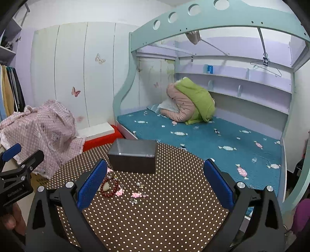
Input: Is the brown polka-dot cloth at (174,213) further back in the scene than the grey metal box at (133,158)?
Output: No
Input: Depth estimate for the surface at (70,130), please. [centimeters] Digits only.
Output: 102.7
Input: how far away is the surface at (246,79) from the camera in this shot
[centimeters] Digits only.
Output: 103.3
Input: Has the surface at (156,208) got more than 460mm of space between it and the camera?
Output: No
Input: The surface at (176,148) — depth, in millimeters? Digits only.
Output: 468
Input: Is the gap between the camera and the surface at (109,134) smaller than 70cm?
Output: No
